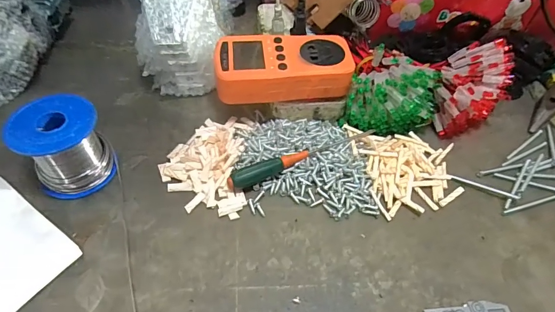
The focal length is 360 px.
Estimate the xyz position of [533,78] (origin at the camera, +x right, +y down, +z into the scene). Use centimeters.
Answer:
(31.0, -9.4, 43.2)

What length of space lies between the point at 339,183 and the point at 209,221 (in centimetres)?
11.8

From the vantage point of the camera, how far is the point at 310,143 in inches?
13.16

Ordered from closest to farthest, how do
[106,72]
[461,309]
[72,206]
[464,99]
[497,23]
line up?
1. [461,309]
2. [72,206]
3. [464,99]
4. [106,72]
5. [497,23]

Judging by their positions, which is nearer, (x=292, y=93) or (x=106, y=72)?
(x=292, y=93)

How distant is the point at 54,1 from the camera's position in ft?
1.394

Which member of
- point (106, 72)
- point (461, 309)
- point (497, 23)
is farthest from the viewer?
point (497, 23)

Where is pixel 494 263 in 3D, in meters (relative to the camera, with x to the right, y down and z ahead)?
(0.175, 0.086, 0.289)

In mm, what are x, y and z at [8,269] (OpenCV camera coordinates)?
(-191, 81, 254)

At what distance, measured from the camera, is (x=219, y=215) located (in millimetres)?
296

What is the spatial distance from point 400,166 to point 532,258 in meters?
0.125

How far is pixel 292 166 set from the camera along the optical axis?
12.85 inches

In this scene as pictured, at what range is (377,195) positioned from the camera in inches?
12.37

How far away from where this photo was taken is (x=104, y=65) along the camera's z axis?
16.09 inches

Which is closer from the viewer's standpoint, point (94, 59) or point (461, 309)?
point (461, 309)

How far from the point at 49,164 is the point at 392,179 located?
0.286 meters

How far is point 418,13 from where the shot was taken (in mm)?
428

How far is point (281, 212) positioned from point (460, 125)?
202 mm

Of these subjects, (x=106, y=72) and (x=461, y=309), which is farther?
(x=106, y=72)

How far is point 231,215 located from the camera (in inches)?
11.72

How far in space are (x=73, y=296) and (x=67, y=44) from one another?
0.318 metres

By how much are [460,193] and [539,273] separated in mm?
83

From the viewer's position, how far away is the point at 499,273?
0.283m
